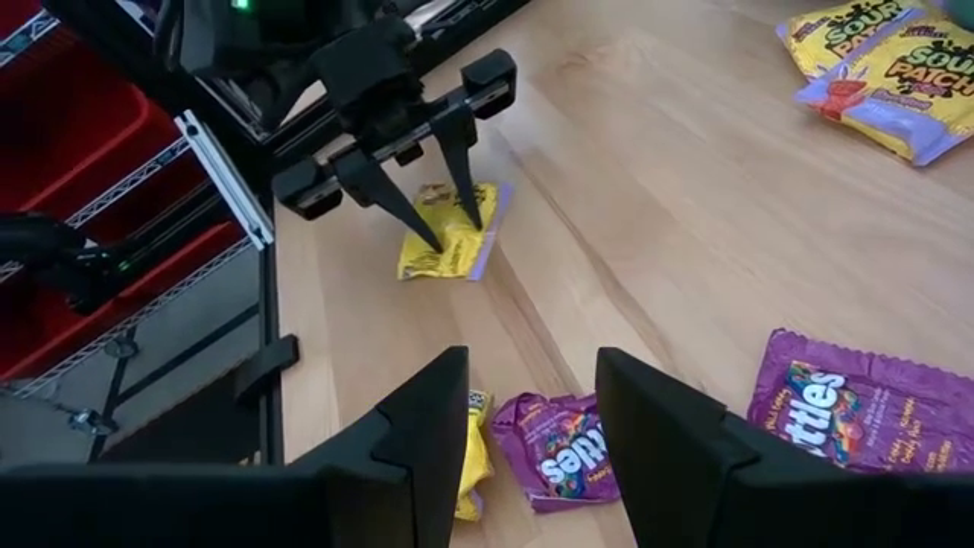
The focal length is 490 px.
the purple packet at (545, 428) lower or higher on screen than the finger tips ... lower
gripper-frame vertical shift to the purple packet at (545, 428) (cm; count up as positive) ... -8.8
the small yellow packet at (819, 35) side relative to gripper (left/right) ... right
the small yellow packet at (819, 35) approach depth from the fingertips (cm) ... 22.4
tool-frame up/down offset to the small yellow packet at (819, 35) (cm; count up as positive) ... 8.8
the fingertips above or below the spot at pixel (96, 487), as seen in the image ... above
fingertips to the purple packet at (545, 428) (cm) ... 12.7
